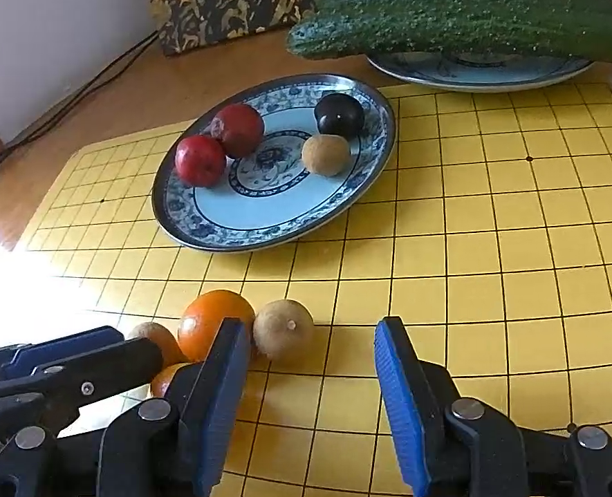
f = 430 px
Q1. How far off is the point at (320,393) from whoever took this picture (inches)? Round it.
A1. 6

Q2. Of the point at (398,339) and the point at (107,148), which has the smaller depth?
A2. point at (398,339)

Q3. Which is more close to camera, the point at (211,47) or the point at (127,229)?
A3. point at (127,229)

Q4. Determine the distance from the point at (391,389) to the point at (107,148). Give it in inches. Round it.
A4. 13

